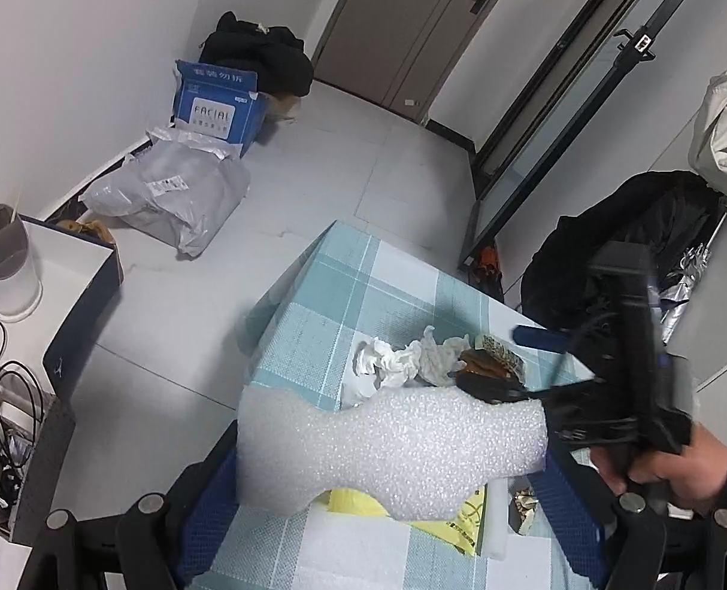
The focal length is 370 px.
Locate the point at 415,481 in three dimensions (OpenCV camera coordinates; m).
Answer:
(0.013, 0.049, 0.087)

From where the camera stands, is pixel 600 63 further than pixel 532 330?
Yes

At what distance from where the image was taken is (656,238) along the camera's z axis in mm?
447

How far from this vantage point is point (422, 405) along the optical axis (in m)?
0.096

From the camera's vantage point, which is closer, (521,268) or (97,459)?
(97,459)

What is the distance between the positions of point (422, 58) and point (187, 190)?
1897 mm

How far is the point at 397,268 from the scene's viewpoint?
0.392m

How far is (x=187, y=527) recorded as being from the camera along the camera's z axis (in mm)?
60

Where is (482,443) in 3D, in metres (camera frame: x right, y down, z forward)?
(0.032, 0.040, 0.090)

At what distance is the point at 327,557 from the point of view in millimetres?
183

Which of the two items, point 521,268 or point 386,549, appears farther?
point 521,268

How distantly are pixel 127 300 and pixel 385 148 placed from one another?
4.659 ft

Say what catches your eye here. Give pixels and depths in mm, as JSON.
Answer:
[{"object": "checked table", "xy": [364, 294], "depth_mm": 347}]

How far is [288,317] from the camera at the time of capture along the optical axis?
0.963 feet

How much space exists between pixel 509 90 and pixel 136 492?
2.587m

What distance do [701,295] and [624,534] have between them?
2.132 ft

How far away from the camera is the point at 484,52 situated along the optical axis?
1.847 meters

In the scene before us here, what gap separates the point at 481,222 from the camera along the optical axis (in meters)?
1.381
